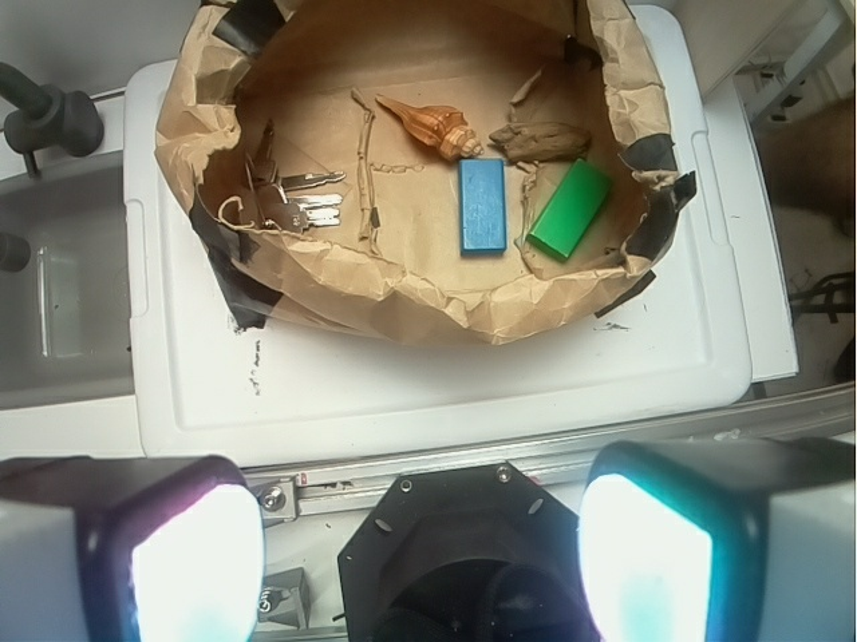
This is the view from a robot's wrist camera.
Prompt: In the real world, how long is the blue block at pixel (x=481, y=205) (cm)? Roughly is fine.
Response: 6 cm

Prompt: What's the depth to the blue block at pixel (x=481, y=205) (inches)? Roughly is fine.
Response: 11 in

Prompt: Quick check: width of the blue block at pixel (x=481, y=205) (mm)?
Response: 30 mm

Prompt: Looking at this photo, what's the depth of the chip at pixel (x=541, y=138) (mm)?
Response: 291 mm

